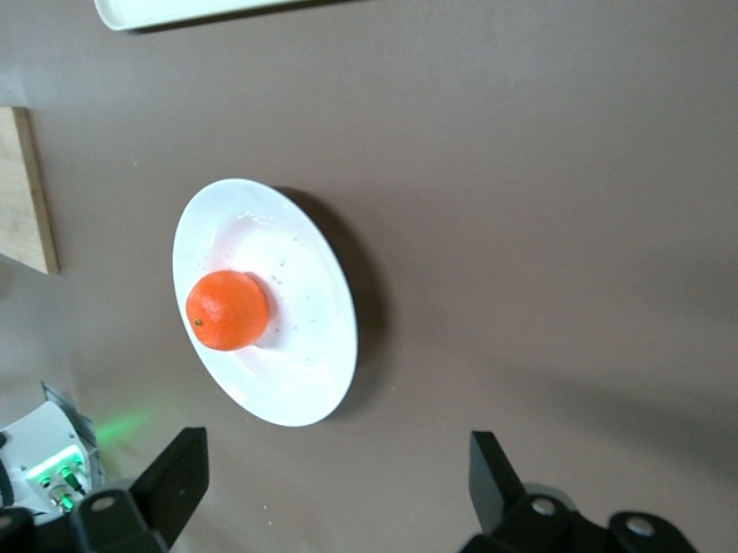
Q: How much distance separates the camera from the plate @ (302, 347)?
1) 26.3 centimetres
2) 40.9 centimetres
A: 2
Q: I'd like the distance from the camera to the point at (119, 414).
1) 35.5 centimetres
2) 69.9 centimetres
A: 2
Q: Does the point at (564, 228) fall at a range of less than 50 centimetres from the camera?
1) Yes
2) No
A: 1
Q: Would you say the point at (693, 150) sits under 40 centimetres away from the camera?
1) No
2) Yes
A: 2
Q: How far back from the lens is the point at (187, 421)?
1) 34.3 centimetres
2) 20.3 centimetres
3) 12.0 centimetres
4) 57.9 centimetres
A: 4
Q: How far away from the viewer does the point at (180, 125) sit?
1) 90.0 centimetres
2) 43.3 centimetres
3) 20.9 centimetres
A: 2
